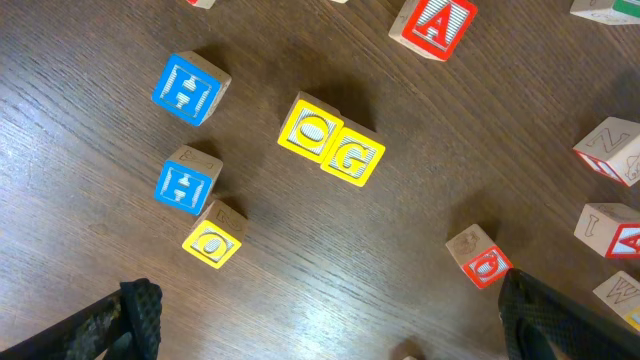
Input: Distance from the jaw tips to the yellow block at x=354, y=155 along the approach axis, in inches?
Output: Looks like 4.6in.
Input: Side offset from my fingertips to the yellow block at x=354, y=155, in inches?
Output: 0.9in to the right or so.
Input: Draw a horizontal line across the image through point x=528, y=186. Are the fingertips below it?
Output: Yes.
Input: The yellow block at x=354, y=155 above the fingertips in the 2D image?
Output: Yes.
